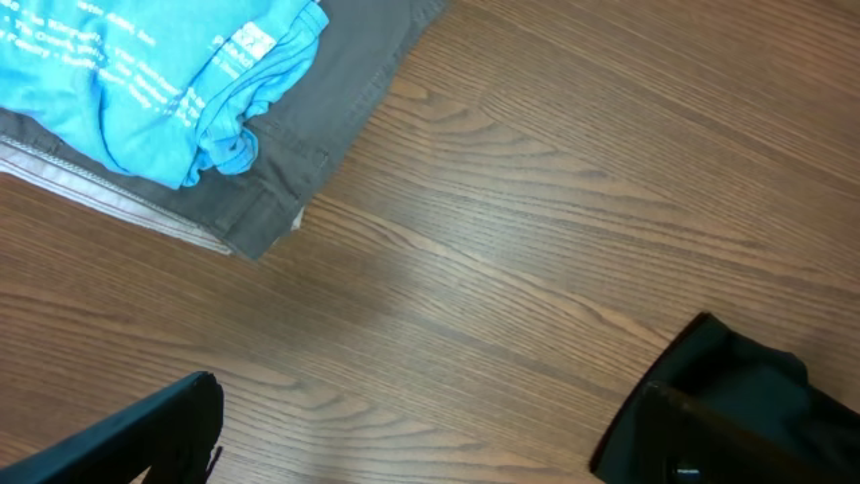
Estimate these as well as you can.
[request] Drag the grey garment at 243,207 horizontally toward the nearest side edge of the frame. Which of its sides is at the front, left or right? Format: JSON
[reply] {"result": "left"}
[request] After a top-bottom mirror of this image, would the part of the grey garment at 243,207 sit in the right or left half? Format: JSON
[reply] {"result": "left"}
